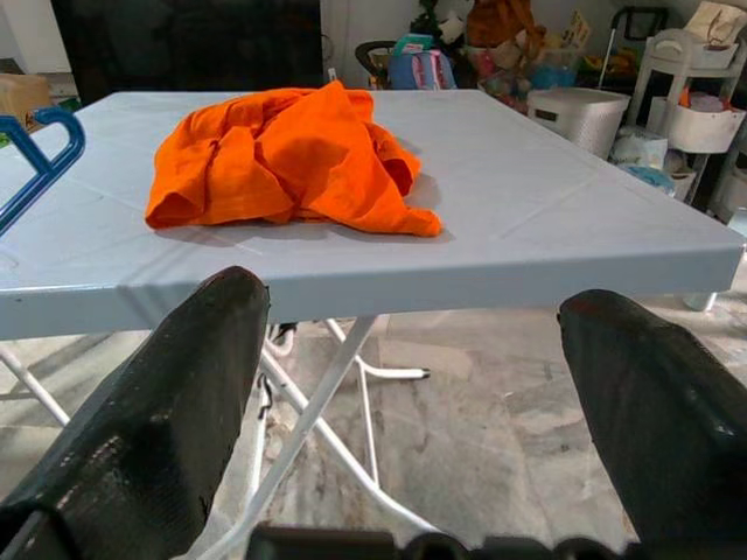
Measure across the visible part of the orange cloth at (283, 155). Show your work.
True size ≈ 24.1 cm
Edges: (157, 152), (418, 160)
Size in pixels = √((418 - 157)² + (160 - 152)²) = 261 px
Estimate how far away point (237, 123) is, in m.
0.431
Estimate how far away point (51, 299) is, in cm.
33.1
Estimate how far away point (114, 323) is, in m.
0.342
